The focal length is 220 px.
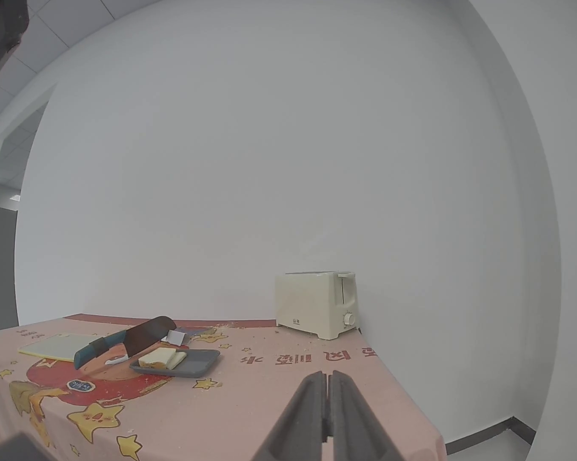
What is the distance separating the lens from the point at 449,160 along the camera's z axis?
744mm

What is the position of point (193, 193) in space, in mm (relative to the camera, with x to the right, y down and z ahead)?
(-369, -148, 841)

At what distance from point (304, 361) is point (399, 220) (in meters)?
0.586

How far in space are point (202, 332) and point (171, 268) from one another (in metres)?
0.290

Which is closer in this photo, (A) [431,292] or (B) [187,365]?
(B) [187,365]

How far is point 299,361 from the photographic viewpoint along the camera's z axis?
0.401 metres

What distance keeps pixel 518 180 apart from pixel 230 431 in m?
1.339

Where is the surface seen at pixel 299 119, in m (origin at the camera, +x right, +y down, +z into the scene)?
(0.032, -0.445, 0.848)

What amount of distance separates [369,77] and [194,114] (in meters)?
0.787

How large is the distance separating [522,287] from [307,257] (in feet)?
3.169

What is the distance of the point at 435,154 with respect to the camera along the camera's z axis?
29.73 inches

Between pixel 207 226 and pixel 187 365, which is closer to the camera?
pixel 187 365

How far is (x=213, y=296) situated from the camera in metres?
0.758

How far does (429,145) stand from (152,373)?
1115 mm

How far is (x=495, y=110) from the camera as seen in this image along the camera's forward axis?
0.768m

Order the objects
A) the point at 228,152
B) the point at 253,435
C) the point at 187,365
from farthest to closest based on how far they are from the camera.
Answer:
1. the point at 228,152
2. the point at 187,365
3. the point at 253,435

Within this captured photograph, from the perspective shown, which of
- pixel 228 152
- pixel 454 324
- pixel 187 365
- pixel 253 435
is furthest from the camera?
pixel 228 152

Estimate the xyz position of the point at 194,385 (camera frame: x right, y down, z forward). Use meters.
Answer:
(-0.167, 0.248, 0.301)

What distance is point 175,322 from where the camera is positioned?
742mm

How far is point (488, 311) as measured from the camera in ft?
1.990

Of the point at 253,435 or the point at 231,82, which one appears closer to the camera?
the point at 253,435

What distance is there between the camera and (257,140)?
85.1 centimetres

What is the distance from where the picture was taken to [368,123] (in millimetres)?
811
